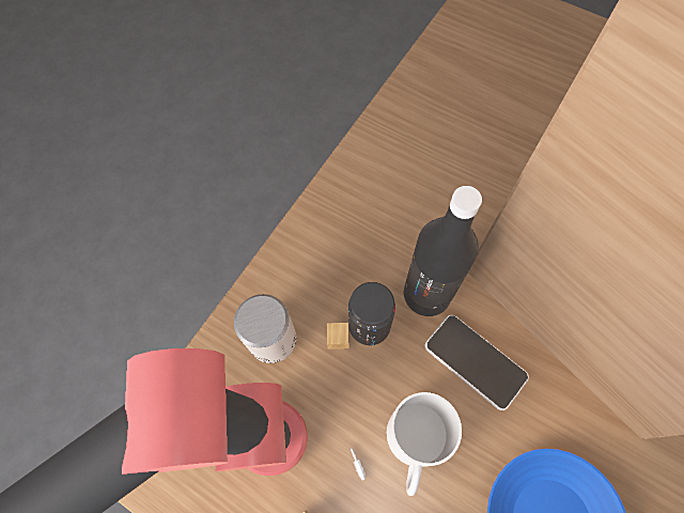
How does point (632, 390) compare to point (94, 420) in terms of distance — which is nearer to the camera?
point (632, 390)

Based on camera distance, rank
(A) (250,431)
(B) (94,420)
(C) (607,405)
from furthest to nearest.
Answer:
(B) (94,420) → (C) (607,405) → (A) (250,431)

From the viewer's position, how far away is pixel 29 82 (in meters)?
1.93

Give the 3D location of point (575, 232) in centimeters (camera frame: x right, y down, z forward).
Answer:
(24.9, -2.6, 54.3)

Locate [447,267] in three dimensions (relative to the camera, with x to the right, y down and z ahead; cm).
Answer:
(12.7, 1.4, 61.2)

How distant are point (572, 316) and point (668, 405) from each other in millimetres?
146

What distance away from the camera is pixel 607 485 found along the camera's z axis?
26.38 inches

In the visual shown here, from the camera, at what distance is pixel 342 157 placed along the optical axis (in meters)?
0.91

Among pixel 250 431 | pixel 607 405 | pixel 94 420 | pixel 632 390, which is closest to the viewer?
pixel 250 431

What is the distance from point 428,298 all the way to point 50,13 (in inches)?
85.08

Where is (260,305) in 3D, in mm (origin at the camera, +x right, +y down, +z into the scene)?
(-110, 66, 685)

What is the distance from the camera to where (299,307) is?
798mm

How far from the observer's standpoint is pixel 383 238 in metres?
0.84

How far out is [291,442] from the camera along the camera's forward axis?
687 millimetres

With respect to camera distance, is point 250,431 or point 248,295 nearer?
point 250,431

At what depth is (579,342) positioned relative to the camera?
0.68m

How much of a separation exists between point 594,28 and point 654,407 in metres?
0.76

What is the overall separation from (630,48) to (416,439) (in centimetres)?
54.6

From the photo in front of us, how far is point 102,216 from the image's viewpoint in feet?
5.58

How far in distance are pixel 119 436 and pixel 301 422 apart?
14.26 inches

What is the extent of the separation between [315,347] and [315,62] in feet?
4.82

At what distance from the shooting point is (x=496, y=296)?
0.79 meters
